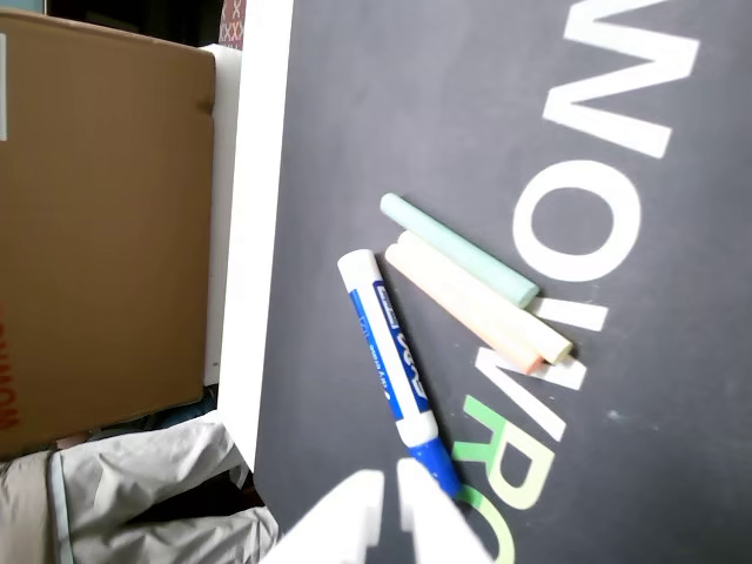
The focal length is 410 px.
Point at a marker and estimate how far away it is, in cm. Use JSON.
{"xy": [391, 358], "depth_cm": 18.3}
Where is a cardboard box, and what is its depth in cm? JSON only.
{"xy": [105, 225], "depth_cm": 39.6}
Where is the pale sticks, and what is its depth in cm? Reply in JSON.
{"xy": [469, 288], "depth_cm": 15.6}
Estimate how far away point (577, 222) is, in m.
0.132
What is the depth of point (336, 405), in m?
0.249
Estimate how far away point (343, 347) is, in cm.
23.7
